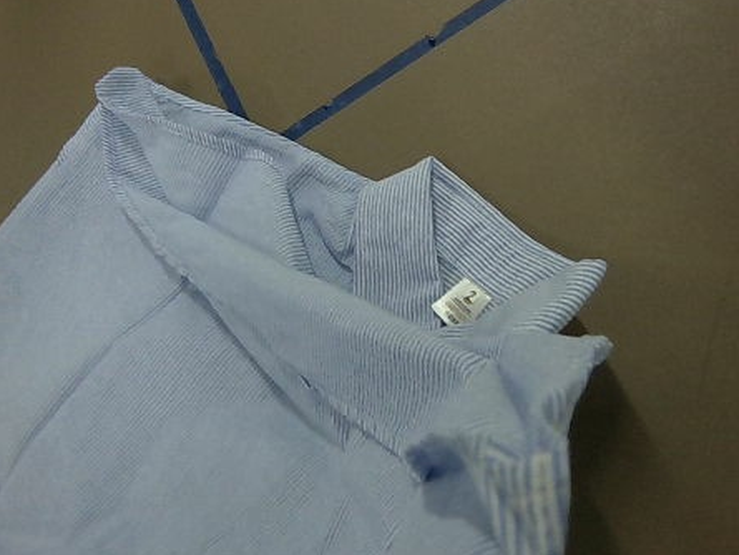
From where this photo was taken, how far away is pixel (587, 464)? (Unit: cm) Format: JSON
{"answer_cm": 35.6}

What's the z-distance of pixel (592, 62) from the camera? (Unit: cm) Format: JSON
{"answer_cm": 40.0}

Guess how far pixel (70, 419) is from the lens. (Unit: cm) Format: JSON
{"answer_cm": 46.6}

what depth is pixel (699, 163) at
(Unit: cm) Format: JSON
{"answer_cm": 36.4}

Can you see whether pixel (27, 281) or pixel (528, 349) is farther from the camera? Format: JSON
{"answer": "pixel (27, 281)"}

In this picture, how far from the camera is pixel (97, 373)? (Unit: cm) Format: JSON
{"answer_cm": 46.9}

